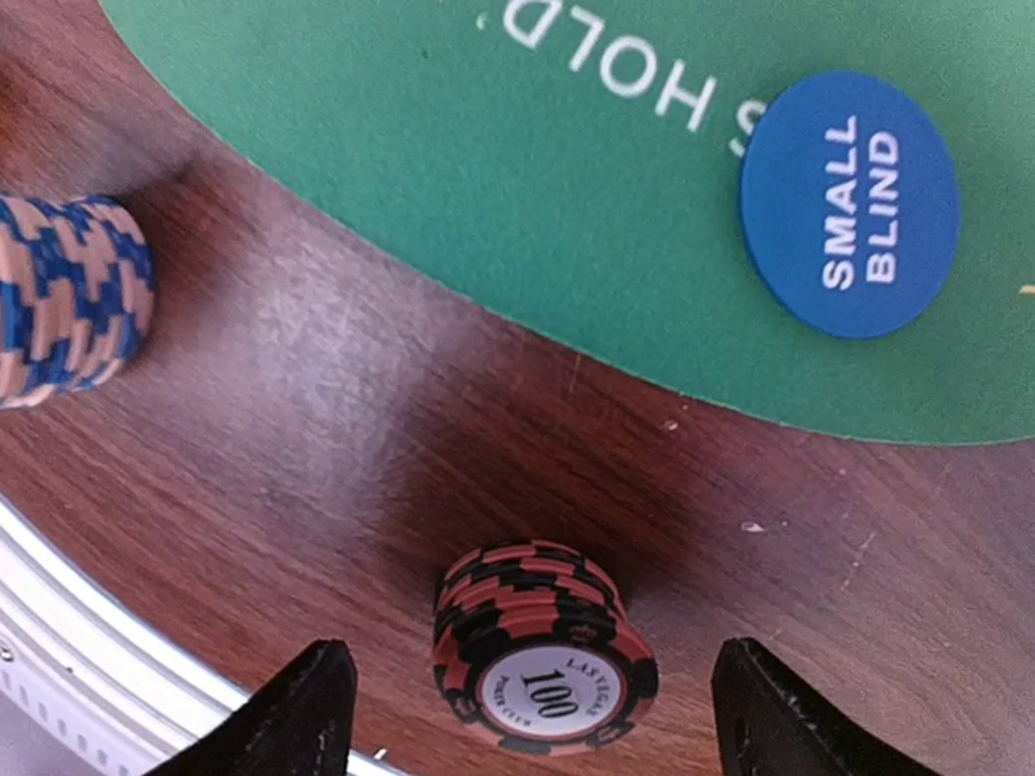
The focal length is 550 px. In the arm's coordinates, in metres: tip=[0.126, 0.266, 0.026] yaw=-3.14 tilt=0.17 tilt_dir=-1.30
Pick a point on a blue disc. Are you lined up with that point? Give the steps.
Blue disc: pixel (849, 189)
Where the gripper would land: (534, 678)
Offset right in the image ≈ 0.057 m
Offset up in the image ≈ 0.088 m
Image right, in the arm's axes = (cos(yaw), sin(yaw)) = (cos(-3.14), sin(-3.14)) = (-1.000, -0.002)
Image up, in the arm's axes = (-sin(yaw), cos(yaw)) = (0.002, -1.000)
Move = offset right × image right + offset up × image up = 0.057 × (-1.000, -0.002) + 0.088 × (0.002, -1.000) = (-0.057, -0.088) m
Goal = tip + move = (0.126, 0.266) + (-0.057, -0.088) = (0.069, 0.178) m
Distance to move = √((-0.057)² + (-0.088)²) = 0.105 m
Lined up (within 0.02 m)? 0.105 ≥ 0.02, so no
